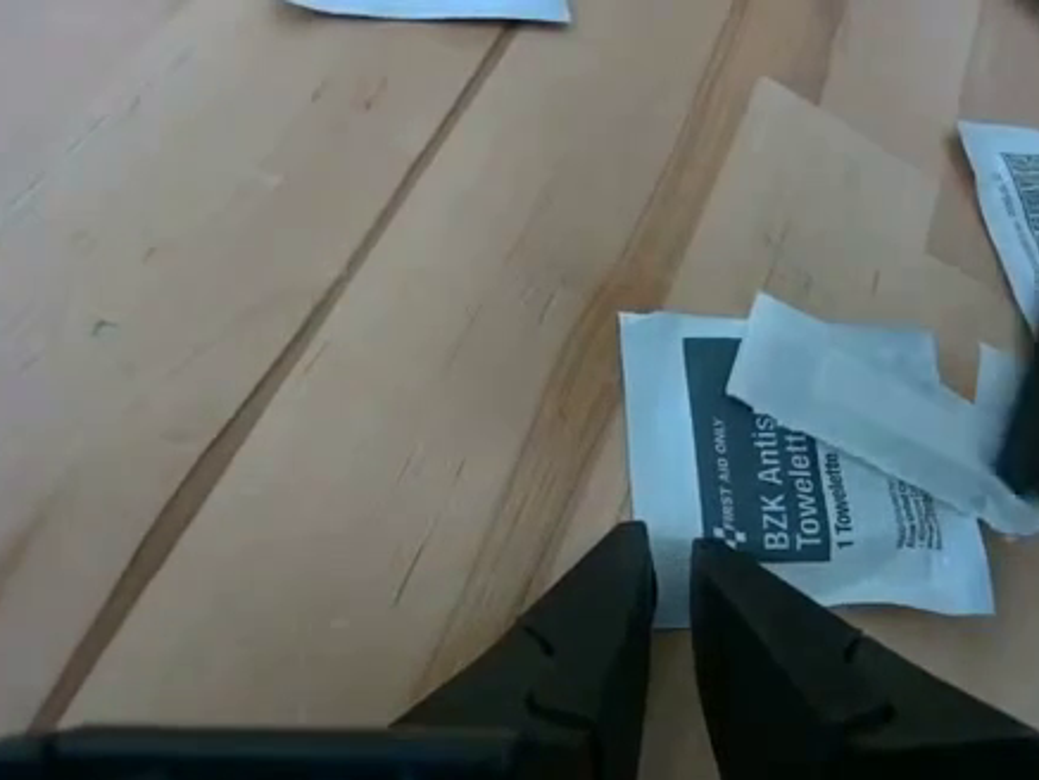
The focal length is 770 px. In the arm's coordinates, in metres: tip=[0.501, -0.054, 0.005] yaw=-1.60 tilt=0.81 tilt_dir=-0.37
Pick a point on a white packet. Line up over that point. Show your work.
White packet: at (907, 426)
Going straight down, the gripper lands at: (656, 568)
Error right in the image ≈ 0.036 m
Error up in the image ≈ 0.021 m
Image right, in the arm's axes = (cos(yaw), sin(yaw)) = (cos(-1.60), sin(-1.60)) = (-0.029, -1.000)
Image up, in the arm's axes = (-sin(yaw), cos(yaw)) = (1.000, -0.029)
Move = error right * image right + error up * image up = 0.036 * (-0.029, -1.000) + 0.021 * (1.000, -0.029) = (0.020, -0.037) m
Target = tip + move = (0.501, -0.054) + (0.020, -0.037) = (0.521, -0.091) m
Distance to move = sqrt(0.020^2 + (-0.037)^2) = 0.042 m
Already lined up (within 0.02 m)? 0.042 >= 0.02, so no
